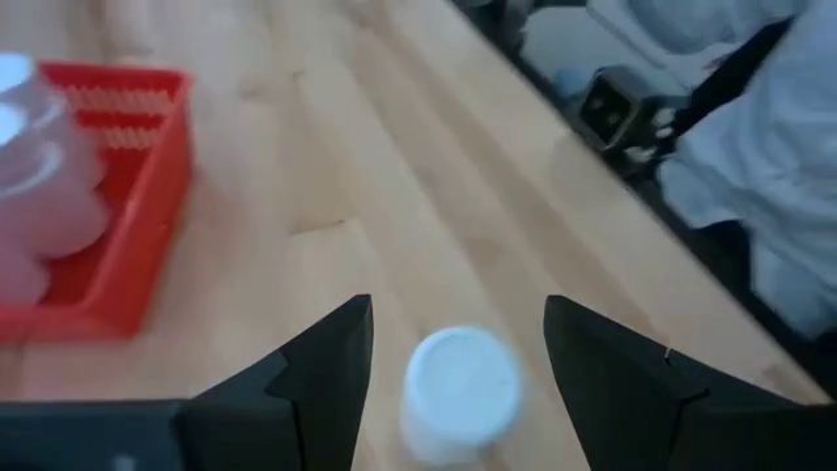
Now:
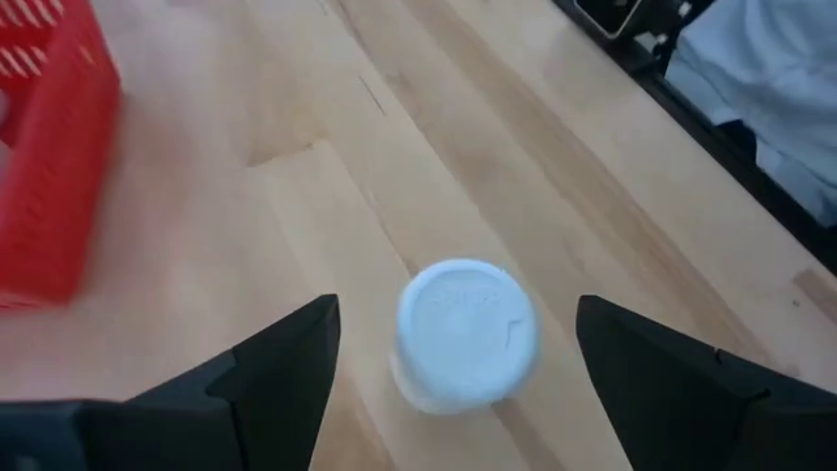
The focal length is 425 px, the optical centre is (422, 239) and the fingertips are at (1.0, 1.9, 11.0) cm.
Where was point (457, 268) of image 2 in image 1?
[461, 334]
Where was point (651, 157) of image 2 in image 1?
[638, 253]
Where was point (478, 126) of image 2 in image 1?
[487, 216]
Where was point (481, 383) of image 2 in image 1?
[474, 429]
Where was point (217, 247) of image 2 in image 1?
[257, 302]
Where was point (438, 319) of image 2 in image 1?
[441, 373]
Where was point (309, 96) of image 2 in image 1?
[346, 180]
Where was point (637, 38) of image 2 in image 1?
[626, 151]
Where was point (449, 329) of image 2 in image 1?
[450, 381]
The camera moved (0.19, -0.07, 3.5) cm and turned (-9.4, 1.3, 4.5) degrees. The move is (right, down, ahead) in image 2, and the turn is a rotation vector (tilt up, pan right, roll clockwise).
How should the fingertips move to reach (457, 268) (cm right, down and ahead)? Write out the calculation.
In image 1: (461, 334)
Lens distortion: small
With the camera's turn undone = (461, 334) rotated by (9.4, -1.3, -4.5) degrees = (455, 260)
Disparity in y = 260 − 268 = -8 px, too small to triangulate
Depth by eye ≈ 12.2 cm
Right of the camera = (x − centre x) × depth ÷ focal length = (457 − 422) × 12.2 ÷ 425 = 1.0 cm
Down from the camera = (y − centre y) × depth ÷ focal length = (268 − 239) × 12.2 ÷ 425 = 0.8 cm
From the fingertips = (right, down, depth) − fingertips = (1.0, 0.8, 12.2) − (1.0, 1.9, 11.0) = (0.0, -1.1, 1.2) cm
Between the fingers? no
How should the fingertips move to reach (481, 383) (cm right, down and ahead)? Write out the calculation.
In image 1: (474, 429)
Lens distortion: small
With the camera's turn undone = (474, 429) rotated by (9.4, -1.3, -4.5) degrees = (473, 346)
Disparity in y = 346 − 383 = -37 px
Pixels from centre = 346 − 239 = 107 px
Depth = (focal length × move down − pixels from centre × move ahead) ÷ disparity = (425 × (-0.07) − 107 × 3.5) ÷ (-37) = (-29.75 − 374.5) ÷ (-37) = -404.25 ÷ (-37) = 10.9 cm
Right of the camera = (x − centre x) × depth ÷ focal length = (481 − 422) × 10.9 ÷ 425 = 1.5 cm
Down from the camera = (y − centre y) × depth ÷ focal length = (383 − 239) × 10.9 ÷ 425 = 3.7 cm
From the fingertips = (right, down, depth) − fingertips = (1.5, 3.7, 10.9) − (1.0, 1.9, 11.0) = (0.5, 1.8, -0.1) cm
Between the fingers? maybe
